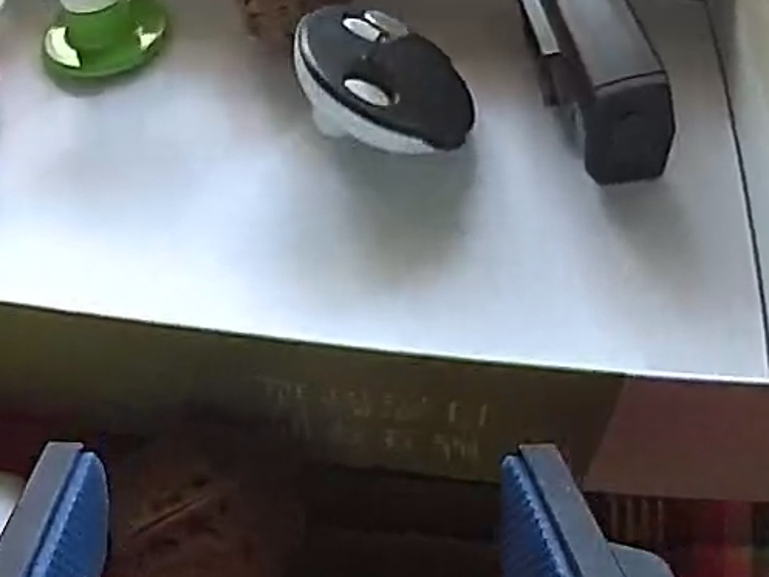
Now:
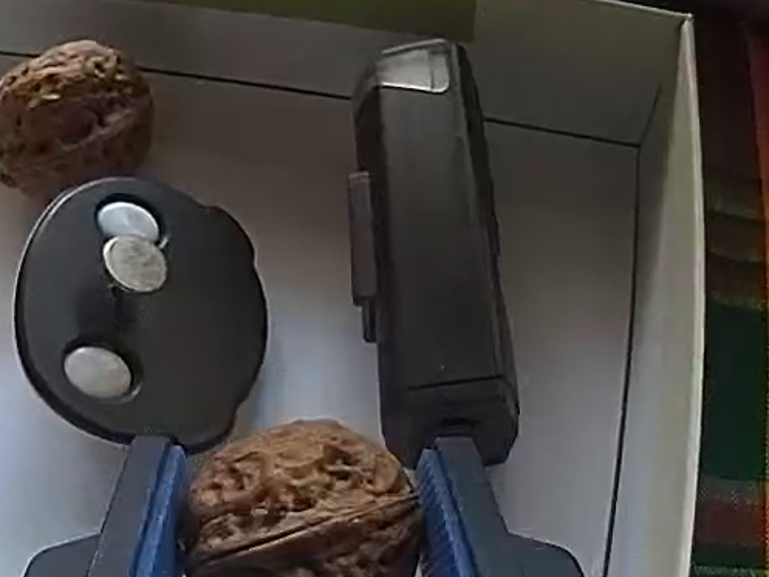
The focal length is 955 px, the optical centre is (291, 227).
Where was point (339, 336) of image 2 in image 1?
[524, 108]
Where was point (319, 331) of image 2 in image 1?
[508, 106]
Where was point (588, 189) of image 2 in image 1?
[673, 18]
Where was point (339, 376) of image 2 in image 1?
[531, 130]
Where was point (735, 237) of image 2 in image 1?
out of view
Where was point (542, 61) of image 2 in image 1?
out of view
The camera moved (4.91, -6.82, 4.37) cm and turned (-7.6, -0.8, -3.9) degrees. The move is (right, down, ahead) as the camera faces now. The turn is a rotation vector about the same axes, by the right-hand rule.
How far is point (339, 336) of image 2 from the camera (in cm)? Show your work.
In image 1: (524, 108)
Lens distortion: small
Corrected for the turn = (524, 108) rotated by (7.6, 0.8, 3.9) degrees = (556, -7)
Disparity in y = -7 - 336 = -343 px
Pixels from centre = -7 - 227 = -234 px
Depth = (focal length * move down - pixels from centre * move ahead) / disparity = (955 * (-6.82) - (-234) * 4.37) / (-343) = (-6513.1 - (-1022.58)) / (-343) = -5490.52 / (-343) = 16.0 cm
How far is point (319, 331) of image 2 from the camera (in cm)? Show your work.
In image 1: (508, 106)
Lens distortion: small
Corrected for the turn = (508, 106) rotated by (7.6, 0.8, 3.9) degrees = (540, -10)
Disparity in y = -10 - 331 = -341 px
Pixels from centre = -10 - 227 = -237 px
Depth = (focal length * move down - pixels from centre * move ahead) / disparity = (955 * (-6.82) - (-237) * 4.37) / (-341) = (-6513.1 - (-1035.69)) / (-341) = -5477.41 / (-341) = 16.1 cm
